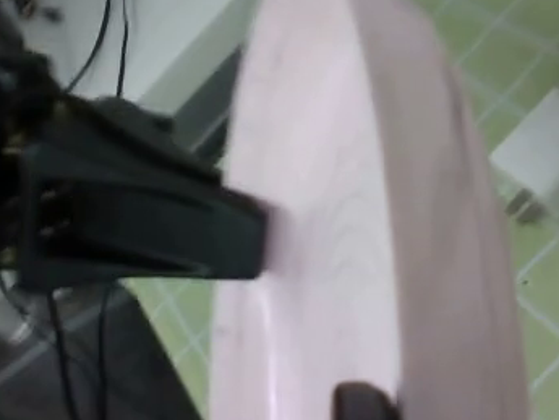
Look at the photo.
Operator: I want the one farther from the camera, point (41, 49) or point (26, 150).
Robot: point (41, 49)
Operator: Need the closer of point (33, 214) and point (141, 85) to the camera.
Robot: point (33, 214)
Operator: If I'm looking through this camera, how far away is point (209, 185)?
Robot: 28.5cm
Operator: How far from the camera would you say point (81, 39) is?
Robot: 87.2cm
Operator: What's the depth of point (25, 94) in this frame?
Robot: 29.5cm
